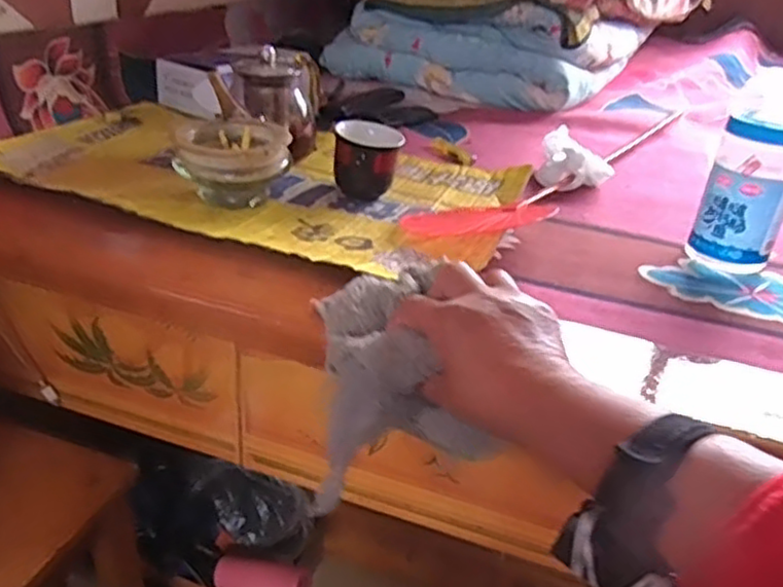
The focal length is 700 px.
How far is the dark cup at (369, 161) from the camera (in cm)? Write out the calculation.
Endpoints: (368, 120), (368, 203)
Actual size ≈ 8.4 cm
Size in pixels = 203 - 120 = 83 px
Distance from the camera = focal length * actual size / size in pixels = 700 * 8.4 / 83 = 70.8 cm
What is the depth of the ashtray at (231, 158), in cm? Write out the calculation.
Endpoints: (171, 161), (291, 161)
Actual size ≈ 11.3 cm
Size in pixels = 291 - 171 = 120 px
Distance from the camera = focal length * actual size / size in pixels = 700 * 11.3 / 120 = 65.9 cm
